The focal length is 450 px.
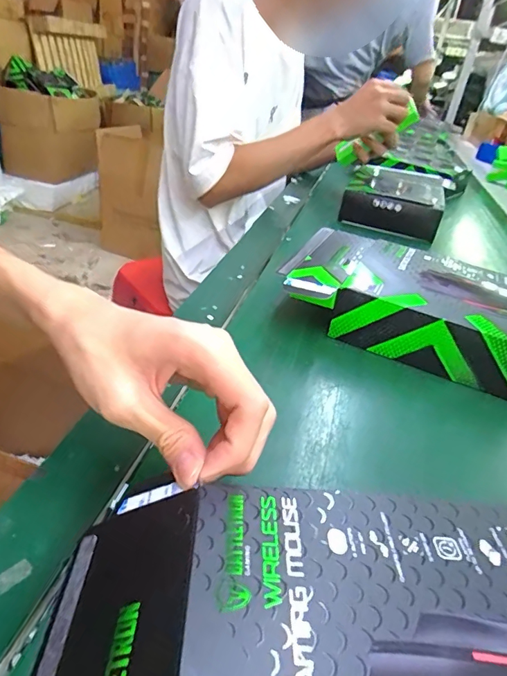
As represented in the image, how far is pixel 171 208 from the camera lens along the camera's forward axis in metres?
0.867

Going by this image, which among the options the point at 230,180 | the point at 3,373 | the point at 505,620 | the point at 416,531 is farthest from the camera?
the point at 3,373

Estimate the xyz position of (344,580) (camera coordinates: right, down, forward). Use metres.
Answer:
(0.035, 0.093, 0.172)

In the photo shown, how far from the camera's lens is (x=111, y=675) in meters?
0.155

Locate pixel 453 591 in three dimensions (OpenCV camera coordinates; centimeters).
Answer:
(7.7, 9.7, 17.3)

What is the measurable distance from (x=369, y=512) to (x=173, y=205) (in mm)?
765

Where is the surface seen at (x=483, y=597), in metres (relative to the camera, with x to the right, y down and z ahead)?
(0.088, 0.099, 0.173)

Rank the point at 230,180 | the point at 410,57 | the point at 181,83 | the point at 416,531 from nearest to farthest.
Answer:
the point at 416,531 → the point at 181,83 → the point at 230,180 → the point at 410,57

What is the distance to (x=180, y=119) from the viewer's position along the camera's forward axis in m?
0.758

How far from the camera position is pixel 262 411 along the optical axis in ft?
0.690

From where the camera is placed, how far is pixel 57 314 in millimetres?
242

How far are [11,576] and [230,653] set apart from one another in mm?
125

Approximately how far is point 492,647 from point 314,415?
0.189 m

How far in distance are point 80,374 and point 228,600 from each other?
0.415 ft

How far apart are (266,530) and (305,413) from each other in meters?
0.155

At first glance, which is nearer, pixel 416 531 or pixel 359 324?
pixel 416 531

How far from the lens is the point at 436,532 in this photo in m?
0.195

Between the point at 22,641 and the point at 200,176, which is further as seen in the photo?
the point at 200,176

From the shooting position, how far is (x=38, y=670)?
171mm

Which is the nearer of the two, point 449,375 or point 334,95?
point 449,375

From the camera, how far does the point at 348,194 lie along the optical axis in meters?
0.732

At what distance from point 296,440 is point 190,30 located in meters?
0.655

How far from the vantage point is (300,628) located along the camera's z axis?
155mm
